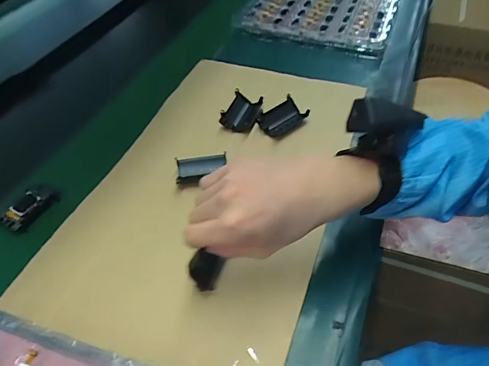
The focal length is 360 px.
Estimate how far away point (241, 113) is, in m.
0.526
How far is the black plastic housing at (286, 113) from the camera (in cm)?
52.9
